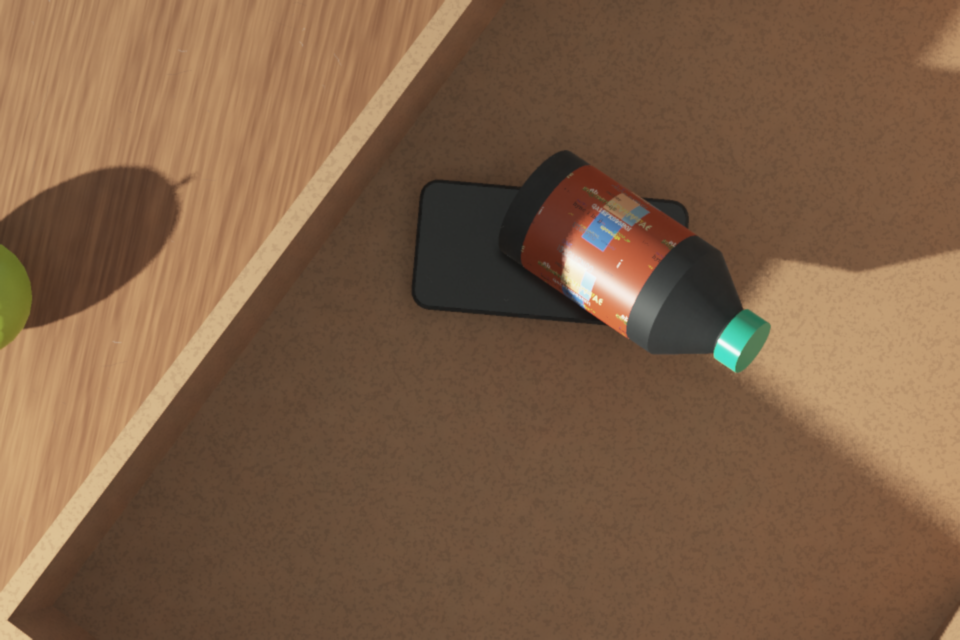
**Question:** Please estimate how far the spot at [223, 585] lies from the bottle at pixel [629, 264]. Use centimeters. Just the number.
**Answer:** 28

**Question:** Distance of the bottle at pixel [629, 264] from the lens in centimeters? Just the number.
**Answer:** 166

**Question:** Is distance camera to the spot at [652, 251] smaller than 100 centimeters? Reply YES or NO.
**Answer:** NO.

